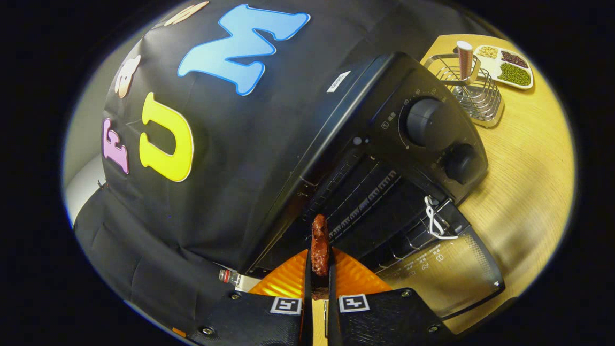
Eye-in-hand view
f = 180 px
**Question:** In this picture, how far from the camera is point (415, 62) (cm)? Number only.
**Answer:** 6.8

**Question:** how far is point (248, 147) from point (237, 248) in real life
Answer in cm. Number only.
**Answer:** 54.7

**Question:** Length of the straight line joining point (415, 62) and point (441, 130) (cm)? Number only.
**Answer:** 5.3

**Question:** Checking: how far is point (439, 209) from point (372, 71) (cm)? Number only.
**Answer:** 16.7

**Question:** Is point (237, 248) or point (372, 71) the nearer one?
**Answer:** point (372, 71)

**Question:** From this vantage point, how far off is point (248, 147) (cm)? Number only.
**Answer:** 47.2

**Question:** Depth-wise, point (242, 274) or point (441, 130): which comes first?
**Answer:** point (441, 130)

